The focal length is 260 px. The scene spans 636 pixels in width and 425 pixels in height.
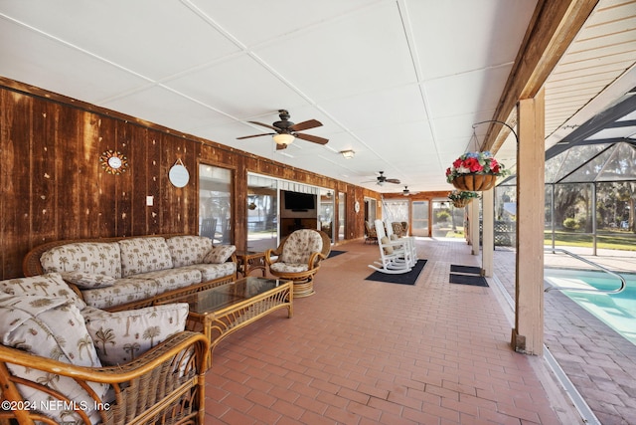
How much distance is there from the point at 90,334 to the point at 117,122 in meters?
3.32

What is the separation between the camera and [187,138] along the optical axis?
14.2ft

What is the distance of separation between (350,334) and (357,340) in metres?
0.13

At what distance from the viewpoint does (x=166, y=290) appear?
3.05 meters

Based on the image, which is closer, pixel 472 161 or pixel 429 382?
pixel 429 382

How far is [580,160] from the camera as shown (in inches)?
304

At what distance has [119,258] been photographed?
3182 mm

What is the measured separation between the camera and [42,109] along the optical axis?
2793 millimetres

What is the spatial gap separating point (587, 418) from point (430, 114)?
10.0ft

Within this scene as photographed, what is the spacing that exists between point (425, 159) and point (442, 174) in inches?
107

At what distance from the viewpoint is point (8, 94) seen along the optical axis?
8.42 feet

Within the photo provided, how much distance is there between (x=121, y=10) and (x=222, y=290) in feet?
8.47

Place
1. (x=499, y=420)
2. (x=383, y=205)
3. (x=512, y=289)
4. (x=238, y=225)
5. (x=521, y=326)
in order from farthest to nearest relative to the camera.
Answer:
(x=383, y=205)
(x=238, y=225)
(x=512, y=289)
(x=521, y=326)
(x=499, y=420)

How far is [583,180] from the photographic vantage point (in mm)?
7910

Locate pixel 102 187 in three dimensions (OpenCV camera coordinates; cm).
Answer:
(-278, -32, 329)

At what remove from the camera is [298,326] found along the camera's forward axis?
286 cm

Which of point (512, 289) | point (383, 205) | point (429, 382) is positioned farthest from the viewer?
point (383, 205)

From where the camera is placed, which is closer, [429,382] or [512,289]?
[429,382]

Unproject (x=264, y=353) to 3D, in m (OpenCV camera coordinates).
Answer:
(-0.48, 1.28, 2.32)

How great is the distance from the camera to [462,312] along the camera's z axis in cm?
327

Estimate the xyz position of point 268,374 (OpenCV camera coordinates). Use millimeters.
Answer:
(-388, 1278, 2014)

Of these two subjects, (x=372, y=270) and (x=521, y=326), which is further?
(x=372, y=270)

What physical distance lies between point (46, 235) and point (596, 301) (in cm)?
815
